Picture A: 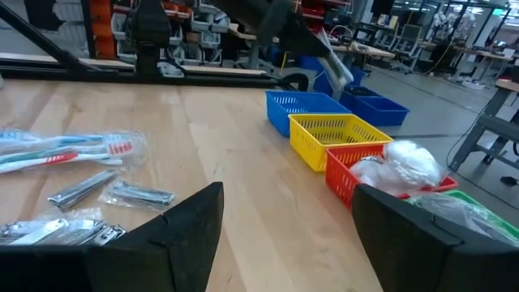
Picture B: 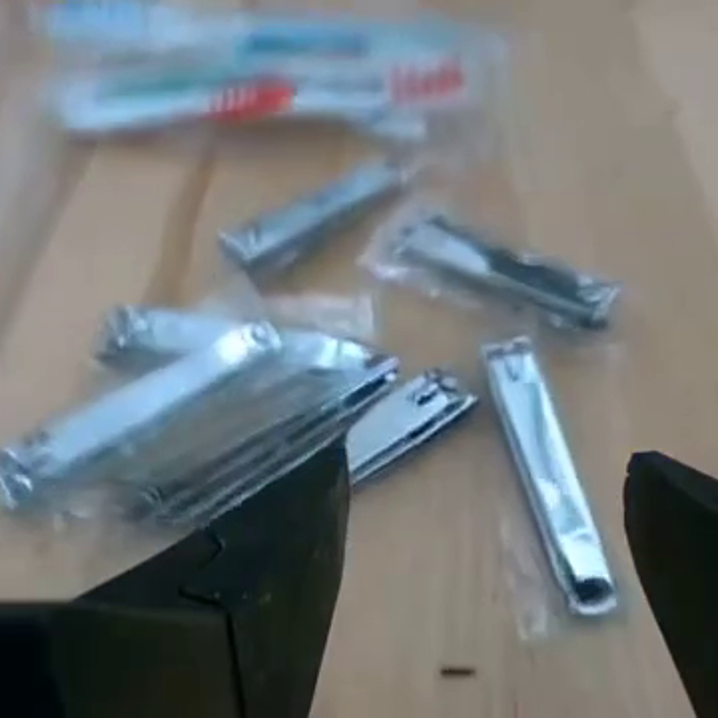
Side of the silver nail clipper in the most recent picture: right.
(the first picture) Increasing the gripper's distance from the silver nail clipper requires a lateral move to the right.
